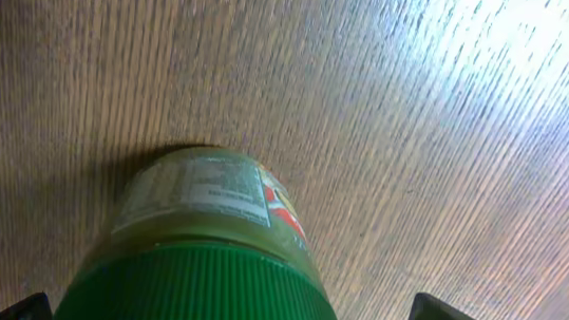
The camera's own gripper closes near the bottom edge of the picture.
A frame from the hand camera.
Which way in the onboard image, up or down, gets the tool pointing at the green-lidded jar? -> Up
